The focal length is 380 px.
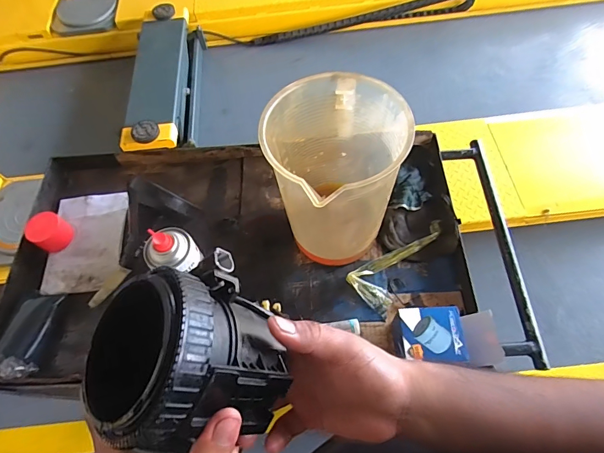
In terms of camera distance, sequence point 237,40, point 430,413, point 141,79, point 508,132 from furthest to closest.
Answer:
1. point 237,40
2. point 141,79
3. point 508,132
4. point 430,413

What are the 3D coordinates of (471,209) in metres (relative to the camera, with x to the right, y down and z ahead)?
(0.356, -0.036, 0.801)

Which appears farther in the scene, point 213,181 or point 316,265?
point 213,181

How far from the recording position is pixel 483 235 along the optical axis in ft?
2.439

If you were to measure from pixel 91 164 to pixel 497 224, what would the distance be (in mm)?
874

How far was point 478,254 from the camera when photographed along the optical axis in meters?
0.736

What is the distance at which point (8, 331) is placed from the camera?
65.7 cm

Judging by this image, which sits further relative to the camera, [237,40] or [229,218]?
[237,40]

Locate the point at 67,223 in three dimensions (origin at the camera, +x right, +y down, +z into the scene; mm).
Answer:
(-480, -6, 782)

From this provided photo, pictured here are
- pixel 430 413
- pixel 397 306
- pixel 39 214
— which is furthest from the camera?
pixel 39 214

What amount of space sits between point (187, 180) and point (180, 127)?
121.2cm

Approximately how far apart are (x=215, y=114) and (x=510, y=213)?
1.649 metres

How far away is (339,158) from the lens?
26.81 inches

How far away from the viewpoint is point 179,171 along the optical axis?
2.761 feet

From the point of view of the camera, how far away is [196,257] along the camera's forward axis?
528mm

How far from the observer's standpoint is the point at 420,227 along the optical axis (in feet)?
2.299

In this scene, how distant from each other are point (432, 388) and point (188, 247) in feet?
1.161

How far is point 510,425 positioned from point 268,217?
545mm

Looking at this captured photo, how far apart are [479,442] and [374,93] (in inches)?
17.12

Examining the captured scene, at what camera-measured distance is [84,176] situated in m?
0.869

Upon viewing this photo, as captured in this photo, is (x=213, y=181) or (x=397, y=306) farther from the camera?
(x=213, y=181)

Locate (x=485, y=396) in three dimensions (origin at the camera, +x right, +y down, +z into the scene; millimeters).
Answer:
(141, 130, 293)

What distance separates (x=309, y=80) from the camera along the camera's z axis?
54.4 centimetres
